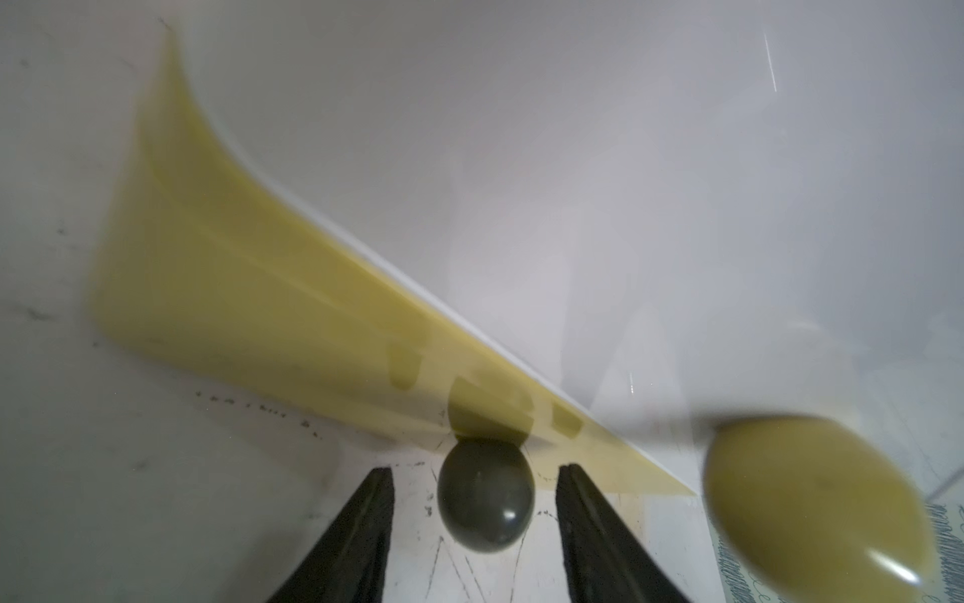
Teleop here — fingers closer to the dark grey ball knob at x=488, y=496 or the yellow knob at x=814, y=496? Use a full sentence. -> From the fingertips, the nearer of the dark grey ball knob at x=488, y=496 and the yellow knob at x=814, y=496 is the dark grey ball knob.
